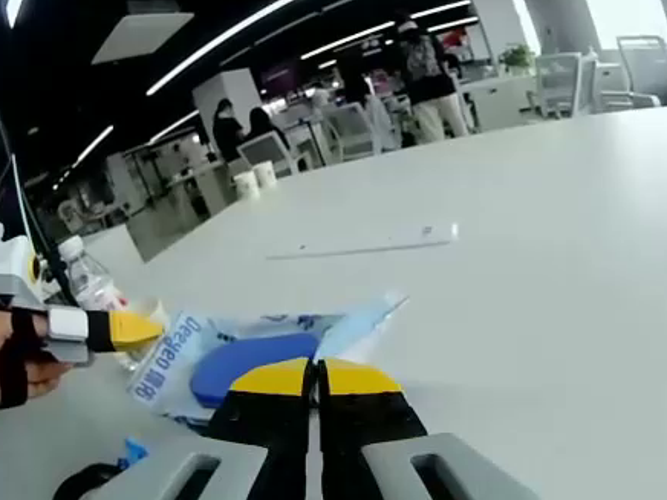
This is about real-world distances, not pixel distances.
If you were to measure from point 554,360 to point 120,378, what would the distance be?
17.78 inches

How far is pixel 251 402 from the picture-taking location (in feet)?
0.257

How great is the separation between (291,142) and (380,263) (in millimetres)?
3338

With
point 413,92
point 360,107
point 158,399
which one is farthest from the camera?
point 360,107

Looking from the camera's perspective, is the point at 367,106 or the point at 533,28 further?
the point at 533,28

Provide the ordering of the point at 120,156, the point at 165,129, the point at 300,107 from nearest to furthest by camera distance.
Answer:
the point at 300,107 < the point at 120,156 < the point at 165,129

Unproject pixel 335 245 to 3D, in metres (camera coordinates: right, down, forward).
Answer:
(0.004, -0.007, 0.485)

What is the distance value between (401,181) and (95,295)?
23.26 inches

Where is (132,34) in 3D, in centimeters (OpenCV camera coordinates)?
(-200.1, -212.0, 222.3)

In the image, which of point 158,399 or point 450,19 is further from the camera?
point 450,19

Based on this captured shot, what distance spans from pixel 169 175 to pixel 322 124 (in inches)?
116.38

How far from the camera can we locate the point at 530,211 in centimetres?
36.8

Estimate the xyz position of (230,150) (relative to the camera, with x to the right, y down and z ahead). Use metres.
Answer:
(-1.107, -1.060, 3.235)

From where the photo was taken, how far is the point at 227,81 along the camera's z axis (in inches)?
190.94

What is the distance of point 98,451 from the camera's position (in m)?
0.208

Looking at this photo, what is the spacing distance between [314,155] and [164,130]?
3.240 metres

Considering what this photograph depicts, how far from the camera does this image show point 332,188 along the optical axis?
0.799m

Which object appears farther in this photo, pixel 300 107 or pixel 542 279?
pixel 300 107

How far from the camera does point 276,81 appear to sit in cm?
326.2

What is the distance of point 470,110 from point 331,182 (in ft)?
7.925

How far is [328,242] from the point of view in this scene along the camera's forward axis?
0.507 metres

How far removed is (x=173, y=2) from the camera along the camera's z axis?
225.3cm

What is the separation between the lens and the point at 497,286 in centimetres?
27.8
